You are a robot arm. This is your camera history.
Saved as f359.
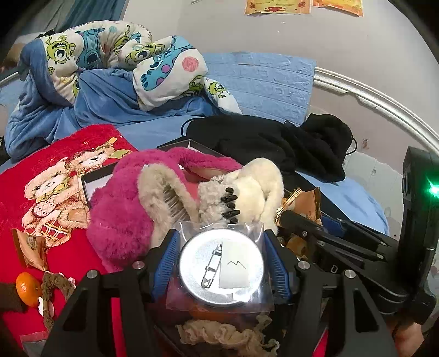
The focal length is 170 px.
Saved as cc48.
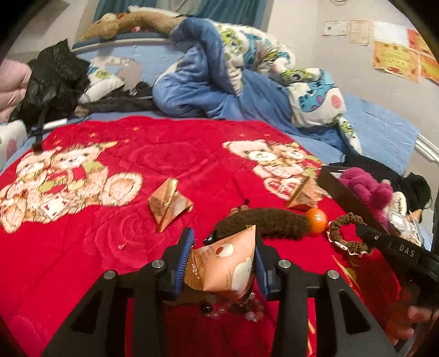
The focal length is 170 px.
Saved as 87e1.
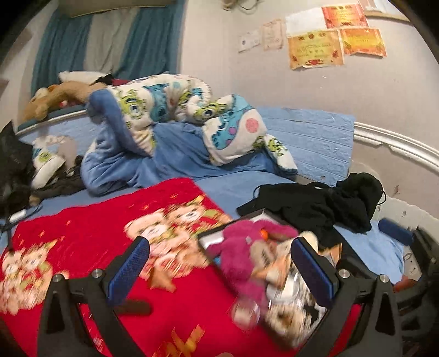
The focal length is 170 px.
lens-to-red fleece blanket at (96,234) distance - 16 inches.
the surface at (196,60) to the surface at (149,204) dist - 47 inches.
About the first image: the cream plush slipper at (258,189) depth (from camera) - 7 inches.
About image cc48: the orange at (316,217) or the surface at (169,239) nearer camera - The surface at (169,239).
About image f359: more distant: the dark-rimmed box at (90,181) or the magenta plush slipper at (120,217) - The dark-rimmed box.
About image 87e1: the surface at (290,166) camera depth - 33 inches.
